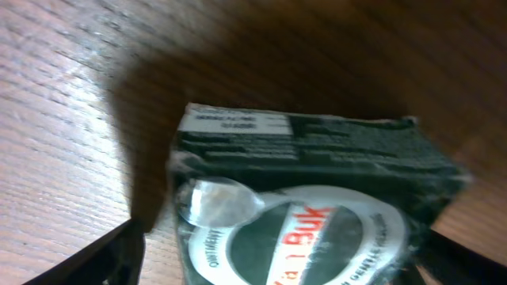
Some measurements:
Should the end effector go left or right so it's aligned with the green packet? Format: JSON
Answer: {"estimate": "right"}
please estimate depth for the green packet
(Unit: mm) Format: JSON
Answer: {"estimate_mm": 53}
In image space from the wrist cam, does the gripper go up or down toward the green packet? Format: JSON
Answer: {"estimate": "up"}
